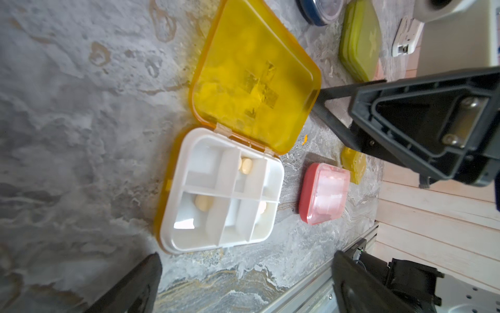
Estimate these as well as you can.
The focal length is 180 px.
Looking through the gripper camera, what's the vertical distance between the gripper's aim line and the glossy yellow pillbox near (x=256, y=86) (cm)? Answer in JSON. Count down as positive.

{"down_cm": -7.4}

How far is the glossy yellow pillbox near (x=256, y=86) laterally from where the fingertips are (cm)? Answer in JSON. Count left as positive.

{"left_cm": -0.8}

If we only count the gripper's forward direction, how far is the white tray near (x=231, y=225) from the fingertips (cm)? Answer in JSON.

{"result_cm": 3.2}

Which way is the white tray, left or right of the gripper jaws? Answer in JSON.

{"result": "left"}

